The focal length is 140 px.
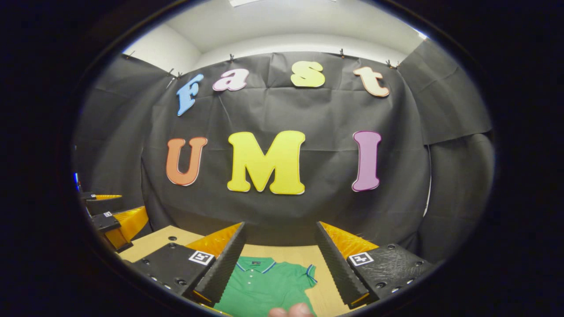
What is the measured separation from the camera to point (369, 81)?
25.22 inches

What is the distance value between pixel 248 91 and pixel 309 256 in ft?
3.32

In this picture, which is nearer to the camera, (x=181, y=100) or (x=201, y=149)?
(x=201, y=149)

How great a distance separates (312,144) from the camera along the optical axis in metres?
0.60

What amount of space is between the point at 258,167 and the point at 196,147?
0.36 meters

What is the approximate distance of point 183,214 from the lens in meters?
0.59

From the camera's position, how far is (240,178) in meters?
0.60

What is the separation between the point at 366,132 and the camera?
0.57 m

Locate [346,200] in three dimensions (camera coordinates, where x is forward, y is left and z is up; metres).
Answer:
(0.566, -0.288, -0.196)

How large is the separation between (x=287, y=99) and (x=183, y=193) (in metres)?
0.78

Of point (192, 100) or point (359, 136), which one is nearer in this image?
point (359, 136)

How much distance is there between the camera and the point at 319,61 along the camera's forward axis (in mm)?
708

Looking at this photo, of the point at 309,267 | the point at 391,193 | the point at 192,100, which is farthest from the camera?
the point at 192,100

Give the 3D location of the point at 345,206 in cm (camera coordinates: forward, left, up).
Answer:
(56.9, -28.4, -22.6)

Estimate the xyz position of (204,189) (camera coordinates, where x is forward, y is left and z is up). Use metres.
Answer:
(0.597, 0.377, -0.148)

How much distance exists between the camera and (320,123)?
2.037 ft

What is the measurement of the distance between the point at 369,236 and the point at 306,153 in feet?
2.04

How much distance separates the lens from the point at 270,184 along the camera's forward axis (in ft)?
1.93

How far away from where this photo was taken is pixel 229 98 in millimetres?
663

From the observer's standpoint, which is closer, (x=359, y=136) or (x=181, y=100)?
(x=359, y=136)

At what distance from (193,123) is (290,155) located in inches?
23.08

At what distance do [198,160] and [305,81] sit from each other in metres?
0.76

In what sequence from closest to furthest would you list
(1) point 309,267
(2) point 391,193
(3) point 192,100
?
(1) point 309,267 → (2) point 391,193 → (3) point 192,100
